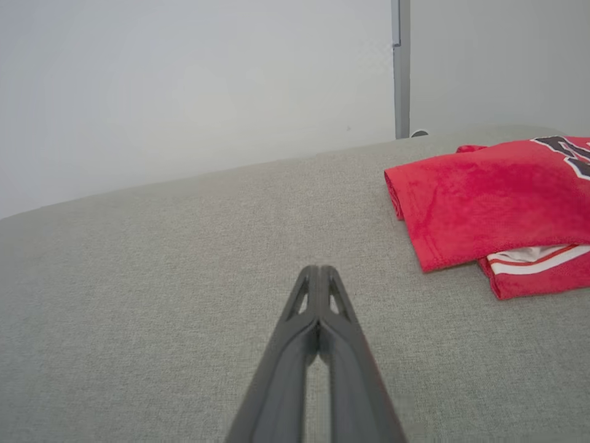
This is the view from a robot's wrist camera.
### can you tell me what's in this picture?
a gray gripper points out over a plain gray surface, with some folded red fabric off to the right and a pale wall behind.

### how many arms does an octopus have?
eight

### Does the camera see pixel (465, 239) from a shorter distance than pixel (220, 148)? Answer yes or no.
Yes.

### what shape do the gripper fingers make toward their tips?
a narrow, tapered point

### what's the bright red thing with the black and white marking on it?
a folded piece of fabric

